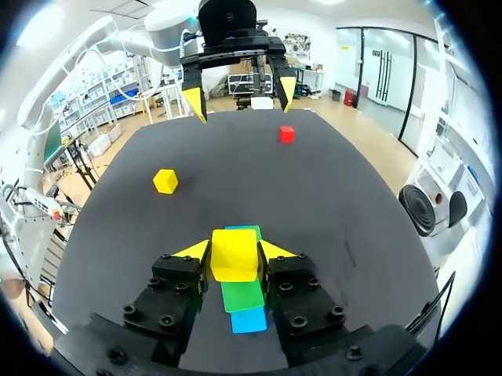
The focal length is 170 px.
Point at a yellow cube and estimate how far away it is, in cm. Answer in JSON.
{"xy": [165, 180], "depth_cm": 25.4}
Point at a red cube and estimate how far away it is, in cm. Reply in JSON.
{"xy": [286, 132], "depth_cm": 36.0}
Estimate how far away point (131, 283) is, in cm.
15.1
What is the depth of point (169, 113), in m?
2.53
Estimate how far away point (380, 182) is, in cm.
26.0
